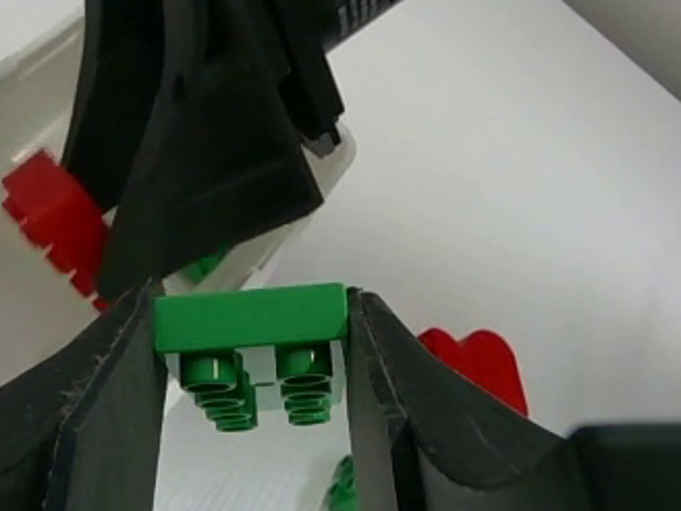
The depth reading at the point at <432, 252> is 53 centimeters.
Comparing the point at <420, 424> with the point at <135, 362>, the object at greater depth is the point at <135, 362>.
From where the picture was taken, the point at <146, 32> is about 28 centimeters away.
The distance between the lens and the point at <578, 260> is 60 centimeters.
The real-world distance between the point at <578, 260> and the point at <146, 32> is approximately 41 centimeters.
